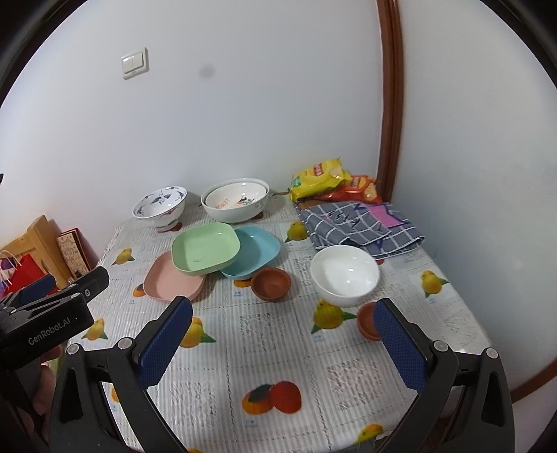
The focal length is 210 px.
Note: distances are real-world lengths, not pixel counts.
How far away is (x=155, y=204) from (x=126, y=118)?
12.08 inches

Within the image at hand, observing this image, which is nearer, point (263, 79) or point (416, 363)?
point (416, 363)

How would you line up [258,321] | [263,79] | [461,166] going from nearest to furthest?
[258,321] → [461,166] → [263,79]

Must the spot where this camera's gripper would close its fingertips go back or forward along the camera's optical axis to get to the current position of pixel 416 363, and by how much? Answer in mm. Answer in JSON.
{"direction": "back", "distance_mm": 67}

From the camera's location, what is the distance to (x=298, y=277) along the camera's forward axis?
16.49 inches

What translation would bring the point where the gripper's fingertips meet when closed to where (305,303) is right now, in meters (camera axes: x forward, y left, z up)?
(0.241, -0.038, -0.082)

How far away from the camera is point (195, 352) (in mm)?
293

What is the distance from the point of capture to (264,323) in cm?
34.2

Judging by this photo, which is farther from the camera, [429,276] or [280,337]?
[429,276]

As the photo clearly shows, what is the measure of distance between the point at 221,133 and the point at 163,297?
18.79 inches

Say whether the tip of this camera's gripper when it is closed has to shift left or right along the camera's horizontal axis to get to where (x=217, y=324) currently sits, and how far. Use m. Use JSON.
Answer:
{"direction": "left", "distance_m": 0.115}

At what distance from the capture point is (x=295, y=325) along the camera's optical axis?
0.336 metres

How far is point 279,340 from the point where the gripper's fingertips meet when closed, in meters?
0.225

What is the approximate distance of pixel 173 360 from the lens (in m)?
0.276

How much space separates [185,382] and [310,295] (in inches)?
10.55

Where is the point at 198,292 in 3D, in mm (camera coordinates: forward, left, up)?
(373, 160, -104)

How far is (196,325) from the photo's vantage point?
0.336m

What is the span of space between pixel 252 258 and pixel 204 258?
10.3 cm

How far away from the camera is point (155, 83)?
0.420 meters

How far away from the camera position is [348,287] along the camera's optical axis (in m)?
0.380

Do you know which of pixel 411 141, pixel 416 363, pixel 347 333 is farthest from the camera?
pixel 411 141

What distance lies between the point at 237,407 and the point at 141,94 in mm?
780

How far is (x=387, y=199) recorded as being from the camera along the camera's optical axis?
0.755 metres

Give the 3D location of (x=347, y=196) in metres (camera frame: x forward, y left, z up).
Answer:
(0.590, -0.183, 0.118)

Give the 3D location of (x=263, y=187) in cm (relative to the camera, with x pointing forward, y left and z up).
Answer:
(61.2, 5.9, 14.4)

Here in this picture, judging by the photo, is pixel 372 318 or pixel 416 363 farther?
pixel 372 318

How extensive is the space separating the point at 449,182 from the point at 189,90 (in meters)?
0.773
